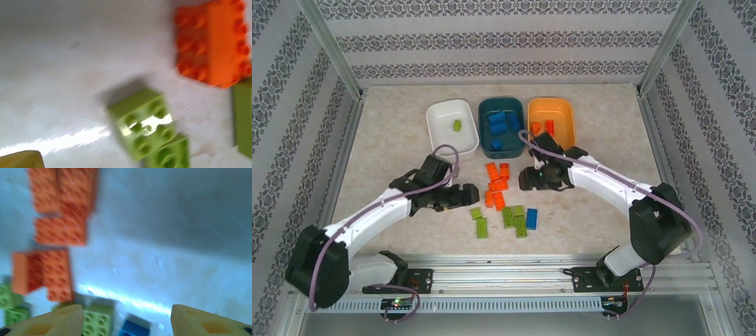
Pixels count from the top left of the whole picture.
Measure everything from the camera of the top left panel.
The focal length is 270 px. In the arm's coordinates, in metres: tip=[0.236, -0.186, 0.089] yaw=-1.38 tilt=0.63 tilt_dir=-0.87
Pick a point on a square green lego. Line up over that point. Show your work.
Square green lego: pixel (142, 124)
Spot straight below the gripper: (91, 108)
Error right in the picture: about 0.021 m
Error up in the picture: about -0.006 m
Picture right, in the arm's axes = (cos(yaw), sin(yaw)) = (cos(-1.38), sin(-1.38)) = (0.190, -0.982)
Picture up, in the arm's axes = (-sin(yaw), cos(yaw)) = (0.982, 0.190)
Move = error right * picture right + error up * picture up = 0.021 * (0.190, -0.982) + (-0.006) * (0.982, 0.190) = (-0.002, -0.022) m
Target = tip + move = (0.236, -0.186) + (-0.002, -0.022) = (0.234, -0.208) m
Length of the move = sqrt((-0.002)^2 + (-0.022)^2) = 0.022 m
Already lined up (within 0.02 m)? 0.022 >= 0.02, so no
